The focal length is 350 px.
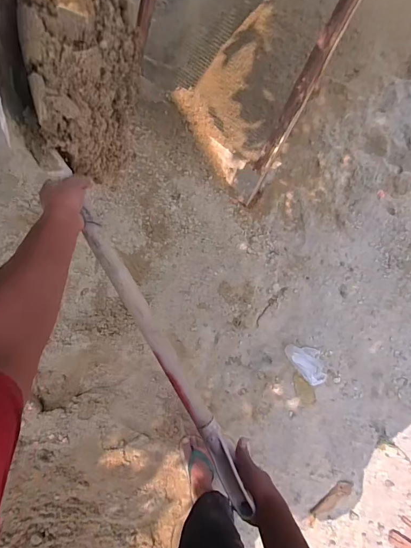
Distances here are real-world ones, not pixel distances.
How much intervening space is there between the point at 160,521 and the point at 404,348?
1.184 m

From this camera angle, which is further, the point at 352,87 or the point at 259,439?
the point at 352,87

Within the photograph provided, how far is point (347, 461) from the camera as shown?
1.351m

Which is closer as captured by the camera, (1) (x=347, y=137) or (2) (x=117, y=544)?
(2) (x=117, y=544)

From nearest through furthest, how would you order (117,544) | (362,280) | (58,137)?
(58,137), (117,544), (362,280)

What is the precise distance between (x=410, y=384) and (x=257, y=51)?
1573 mm

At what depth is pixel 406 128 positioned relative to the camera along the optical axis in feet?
5.490

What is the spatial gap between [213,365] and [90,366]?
48.2 cm

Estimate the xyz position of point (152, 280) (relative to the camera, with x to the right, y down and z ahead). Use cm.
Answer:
(-22.5, 3.0, 145.9)

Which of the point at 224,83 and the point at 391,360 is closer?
the point at 391,360

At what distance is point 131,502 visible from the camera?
1.224 m

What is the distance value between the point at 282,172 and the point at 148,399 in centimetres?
116.0

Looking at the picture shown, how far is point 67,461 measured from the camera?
119.4cm

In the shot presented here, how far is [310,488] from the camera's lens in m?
1.321

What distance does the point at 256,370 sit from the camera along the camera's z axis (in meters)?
1.429

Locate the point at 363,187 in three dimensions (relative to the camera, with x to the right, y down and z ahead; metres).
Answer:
(0.737, -0.403, 1.630)

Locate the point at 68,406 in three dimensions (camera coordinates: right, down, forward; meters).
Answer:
(-0.484, 0.469, 1.218)

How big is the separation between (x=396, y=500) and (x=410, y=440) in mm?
227

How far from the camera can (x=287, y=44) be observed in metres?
1.561

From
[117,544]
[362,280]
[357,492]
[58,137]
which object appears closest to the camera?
[58,137]

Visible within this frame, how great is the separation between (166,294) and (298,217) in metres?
0.711

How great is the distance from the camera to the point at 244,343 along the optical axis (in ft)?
4.783

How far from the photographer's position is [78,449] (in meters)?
1.206
